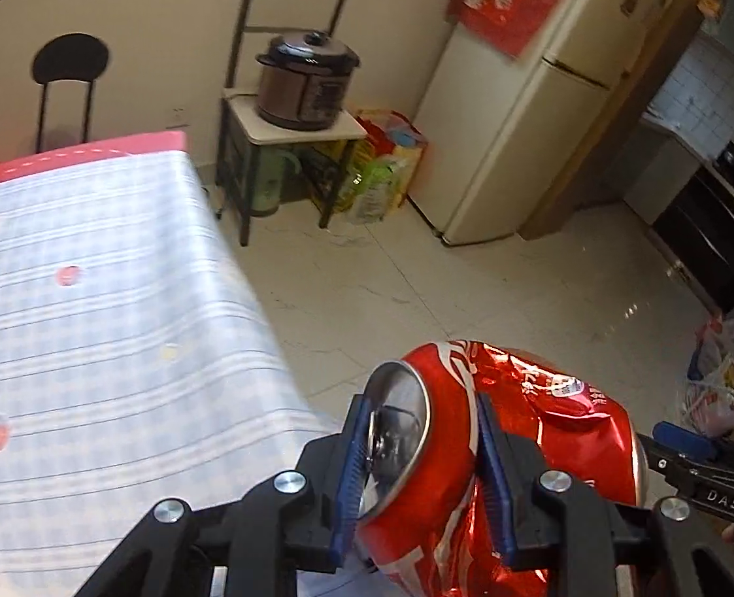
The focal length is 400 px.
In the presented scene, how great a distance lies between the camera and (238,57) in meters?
1.146

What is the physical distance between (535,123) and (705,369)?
5.019ft

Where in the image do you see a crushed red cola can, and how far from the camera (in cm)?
(448, 477), 9.5 cm

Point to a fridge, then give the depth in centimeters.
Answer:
[537, 99], 111.9 centimeters

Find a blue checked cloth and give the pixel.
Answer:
(60, 347)

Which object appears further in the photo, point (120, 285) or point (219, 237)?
point (219, 237)

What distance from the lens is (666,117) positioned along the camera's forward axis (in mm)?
2345

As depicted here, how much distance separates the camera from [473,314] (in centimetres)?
144.8

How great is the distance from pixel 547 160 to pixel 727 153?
2.101m

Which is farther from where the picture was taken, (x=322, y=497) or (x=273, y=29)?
(x=273, y=29)

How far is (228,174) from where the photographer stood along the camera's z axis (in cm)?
141.6

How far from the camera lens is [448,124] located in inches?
56.85

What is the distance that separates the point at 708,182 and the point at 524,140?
190.3 centimetres

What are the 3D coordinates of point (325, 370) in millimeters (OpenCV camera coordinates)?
(-122, 205, 1143)

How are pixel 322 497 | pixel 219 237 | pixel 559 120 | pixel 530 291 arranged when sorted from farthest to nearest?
1. pixel 530 291
2. pixel 559 120
3. pixel 219 237
4. pixel 322 497

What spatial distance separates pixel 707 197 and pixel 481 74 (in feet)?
6.783

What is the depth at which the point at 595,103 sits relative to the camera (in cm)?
125.4

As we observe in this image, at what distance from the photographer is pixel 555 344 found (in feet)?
4.826

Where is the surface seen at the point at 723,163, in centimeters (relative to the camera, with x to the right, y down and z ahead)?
(262.0, -106.1, 200.3)

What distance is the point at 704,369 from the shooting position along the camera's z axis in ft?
4.942
